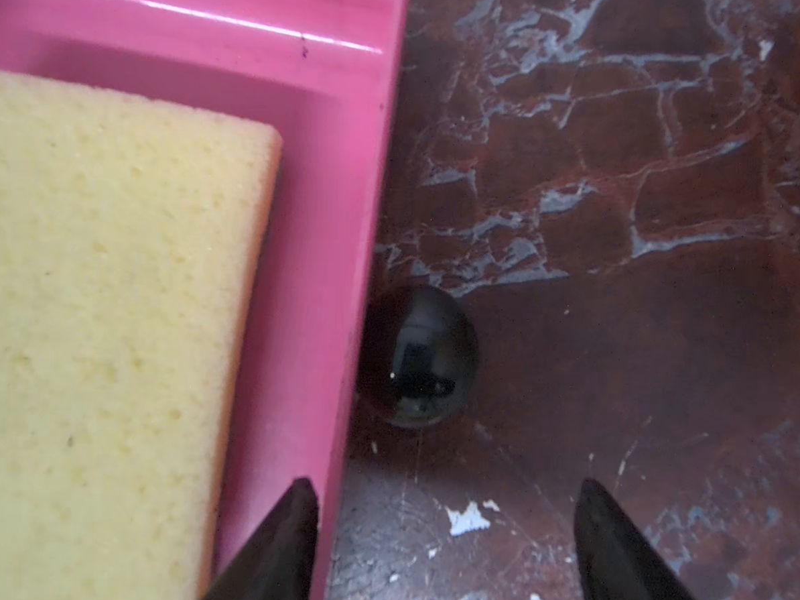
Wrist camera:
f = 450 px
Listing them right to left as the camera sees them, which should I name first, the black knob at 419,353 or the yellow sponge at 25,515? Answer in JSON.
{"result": "the black knob"}
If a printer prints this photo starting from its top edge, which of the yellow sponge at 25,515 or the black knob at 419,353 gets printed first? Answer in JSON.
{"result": "the black knob"}
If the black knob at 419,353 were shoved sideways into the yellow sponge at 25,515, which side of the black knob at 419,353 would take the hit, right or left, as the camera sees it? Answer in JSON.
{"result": "left"}
